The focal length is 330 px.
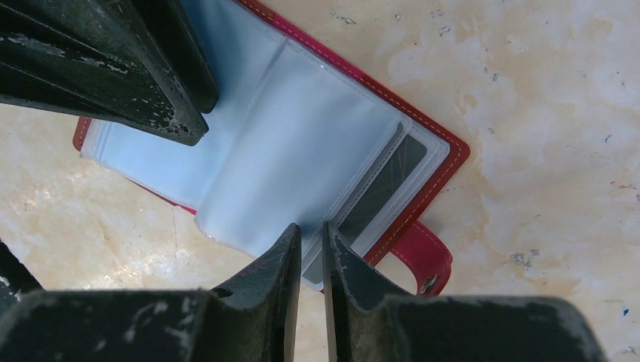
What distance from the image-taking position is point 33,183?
6.90 inches

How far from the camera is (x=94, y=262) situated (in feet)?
0.62

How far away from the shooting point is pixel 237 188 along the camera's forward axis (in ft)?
0.50

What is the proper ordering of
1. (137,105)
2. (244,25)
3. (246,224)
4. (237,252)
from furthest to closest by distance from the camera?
1. (237,252)
2. (246,224)
3. (244,25)
4. (137,105)

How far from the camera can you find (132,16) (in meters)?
0.09

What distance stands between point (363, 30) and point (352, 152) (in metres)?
0.05

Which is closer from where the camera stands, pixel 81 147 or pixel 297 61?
pixel 297 61

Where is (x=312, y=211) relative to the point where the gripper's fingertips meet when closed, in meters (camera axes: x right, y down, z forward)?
(0.001, -0.007, 0.003)

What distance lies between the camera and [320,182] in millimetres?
147

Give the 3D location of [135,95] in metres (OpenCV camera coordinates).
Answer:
(-0.058, -0.028, 0.102)

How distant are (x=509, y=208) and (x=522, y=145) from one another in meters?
0.03

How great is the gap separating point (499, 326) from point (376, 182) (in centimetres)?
11.5

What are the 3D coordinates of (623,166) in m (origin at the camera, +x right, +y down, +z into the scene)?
(0.131, -0.007, 0.139)

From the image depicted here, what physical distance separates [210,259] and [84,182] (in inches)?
3.04

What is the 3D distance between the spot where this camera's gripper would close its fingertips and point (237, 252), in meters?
0.05

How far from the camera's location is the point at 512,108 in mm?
136

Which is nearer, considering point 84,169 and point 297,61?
point 297,61

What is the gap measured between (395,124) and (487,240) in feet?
0.25

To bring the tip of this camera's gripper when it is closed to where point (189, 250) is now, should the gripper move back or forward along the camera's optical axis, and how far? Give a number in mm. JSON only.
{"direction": "forward", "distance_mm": 31}

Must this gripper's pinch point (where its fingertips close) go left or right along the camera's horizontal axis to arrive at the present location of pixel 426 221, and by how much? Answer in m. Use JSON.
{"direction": "right", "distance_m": 0.055}

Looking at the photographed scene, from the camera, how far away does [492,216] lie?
15.4cm

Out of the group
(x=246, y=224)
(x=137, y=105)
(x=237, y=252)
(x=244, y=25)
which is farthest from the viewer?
(x=237, y=252)

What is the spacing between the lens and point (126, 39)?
8.6cm

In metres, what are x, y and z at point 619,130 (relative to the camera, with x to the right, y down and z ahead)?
(0.125, -0.022, 0.134)

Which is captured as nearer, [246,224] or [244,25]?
[244,25]

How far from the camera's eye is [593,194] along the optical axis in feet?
0.47

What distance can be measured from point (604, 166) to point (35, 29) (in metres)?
0.21
